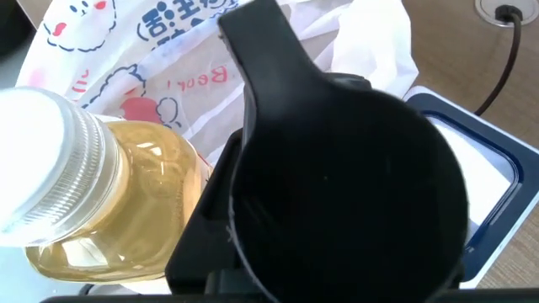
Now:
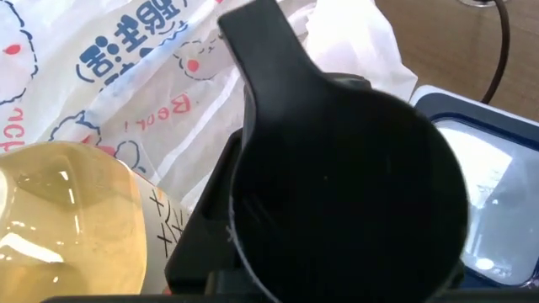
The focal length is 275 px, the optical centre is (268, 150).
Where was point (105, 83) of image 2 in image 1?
[157, 44]
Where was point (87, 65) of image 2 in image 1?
[146, 25]
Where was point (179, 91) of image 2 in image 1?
[220, 63]
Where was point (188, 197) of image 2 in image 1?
[212, 155]
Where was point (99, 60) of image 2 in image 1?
[156, 22]
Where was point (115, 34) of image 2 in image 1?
[173, 2]
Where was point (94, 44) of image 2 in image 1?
[155, 7]
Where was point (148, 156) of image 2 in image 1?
[185, 113]
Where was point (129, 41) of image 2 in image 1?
[184, 10]
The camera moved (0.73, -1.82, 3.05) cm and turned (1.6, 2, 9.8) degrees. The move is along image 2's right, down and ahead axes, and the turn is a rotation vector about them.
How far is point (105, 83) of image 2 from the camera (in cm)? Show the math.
Match in image 1: (157, 44)
Lens distortion: small
Corrected for the turn = (157, 44) rotated by (-1.6, -2, -9.8) degrees = (131, 72)
Shift in x = 131 − 105 = 26 px
Pixels from centre = 131 − 268 = -137 px
Depth = (focal length × move right − pixels from centre × move ahead) ÷ shift = (275 × 0.73 − (-137) × 3.05) ÷ 26 = (200.75 − (-417.85)) ÷ 26 = 618.6 ÷ 26 = 23.8 cm
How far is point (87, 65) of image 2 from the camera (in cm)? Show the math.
Match in image 1: (146, 25)
Lens distortion: small
Corrected for the turn = (146, 25) rotated by (-1.6, -2, -9.8) degrees = (117, 55)
Shift in x = 117 − 87 = 30 px
Pixels from centre = 117 − 268 = -151 px
Depth = (focal length × move right − pixels from centre × move ahead) ÷ shift = (275 × 0.73 − (-151) × 3.05) ÷ 30 = (200.75 − (-460.55)) ÷ 30 = 661.3 ÷ 30 = 22.0 cm
